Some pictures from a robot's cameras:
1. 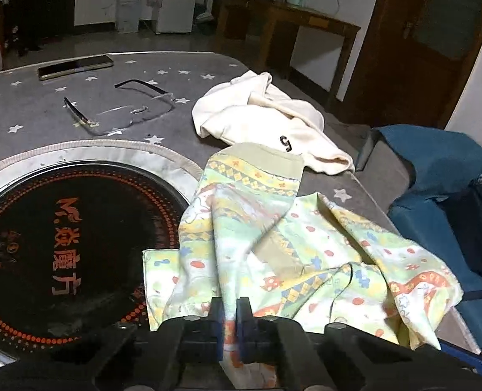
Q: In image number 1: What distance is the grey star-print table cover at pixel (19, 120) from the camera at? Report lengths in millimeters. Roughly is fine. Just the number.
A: 372
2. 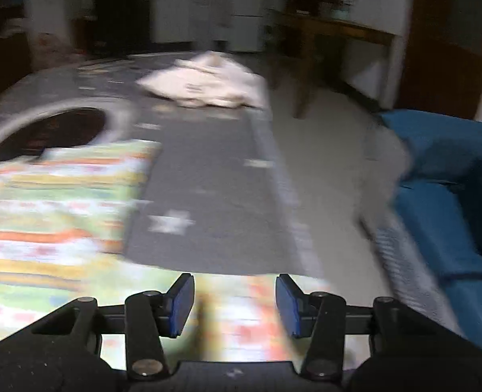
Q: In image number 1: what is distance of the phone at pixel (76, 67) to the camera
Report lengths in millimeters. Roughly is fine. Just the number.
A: 544
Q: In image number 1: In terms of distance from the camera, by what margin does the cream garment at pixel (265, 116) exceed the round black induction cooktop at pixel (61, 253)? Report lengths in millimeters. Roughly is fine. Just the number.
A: 157
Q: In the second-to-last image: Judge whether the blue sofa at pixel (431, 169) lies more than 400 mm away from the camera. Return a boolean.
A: true
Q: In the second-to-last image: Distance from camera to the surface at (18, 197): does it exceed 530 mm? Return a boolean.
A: false
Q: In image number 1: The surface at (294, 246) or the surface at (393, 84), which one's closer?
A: surface at (294, 246)
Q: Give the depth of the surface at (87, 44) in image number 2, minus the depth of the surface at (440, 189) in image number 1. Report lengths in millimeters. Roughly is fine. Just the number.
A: 2570
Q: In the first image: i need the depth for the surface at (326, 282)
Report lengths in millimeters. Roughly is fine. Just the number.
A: 192
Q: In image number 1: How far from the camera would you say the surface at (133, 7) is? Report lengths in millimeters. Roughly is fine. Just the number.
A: 3573
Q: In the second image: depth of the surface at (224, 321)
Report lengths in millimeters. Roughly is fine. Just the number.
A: 167
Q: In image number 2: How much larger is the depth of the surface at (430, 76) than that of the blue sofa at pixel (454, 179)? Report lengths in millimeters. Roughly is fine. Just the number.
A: 936
